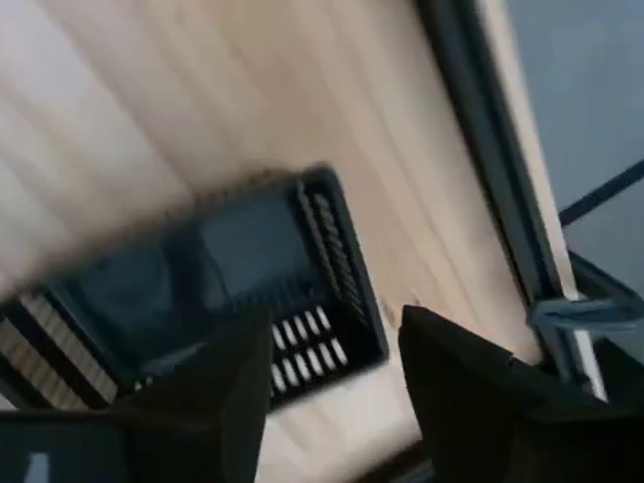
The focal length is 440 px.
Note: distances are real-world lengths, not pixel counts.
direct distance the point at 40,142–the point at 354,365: 20.0 cm
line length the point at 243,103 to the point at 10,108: 10.3 cm
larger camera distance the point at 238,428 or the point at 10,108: the point at 10,108
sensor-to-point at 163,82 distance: 19.8 cm
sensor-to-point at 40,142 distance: 19.2 cm
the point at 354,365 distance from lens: 25.6 cm
